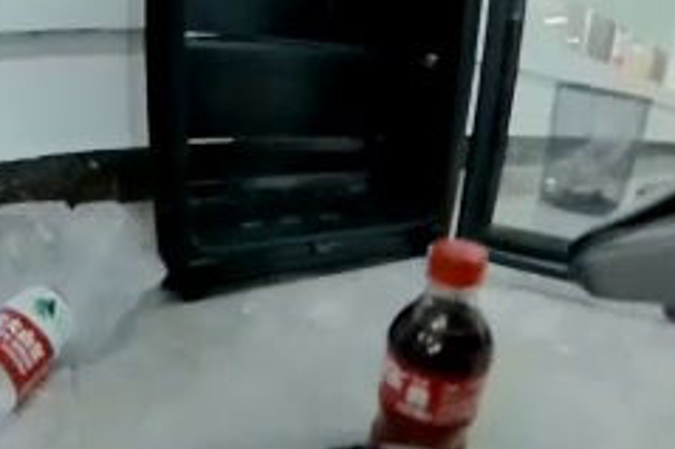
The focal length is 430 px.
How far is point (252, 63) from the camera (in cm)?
51.9
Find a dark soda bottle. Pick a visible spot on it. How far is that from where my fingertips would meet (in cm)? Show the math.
Where the fingertips would meet: pixel (361, 436), depth ≈ 11.0 cm
Dark soda bottle: pixel (441, 343), depth ≈ 20.4 cm
Forward = object depth - fingertip depth = 20.4 - 11.0 = 9.4 cm
Right of the fingertips ≈ 4.6 cm
Down from the fingertips ≈ -0.3 cm
Distance = sqrt(forward^2 + right^2 + down^2) = sqrt(9.4^2 + 4.6^2 + (-0.3)^2) = 10.5 cm
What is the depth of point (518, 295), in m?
0.490
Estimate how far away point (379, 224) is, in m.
0.513
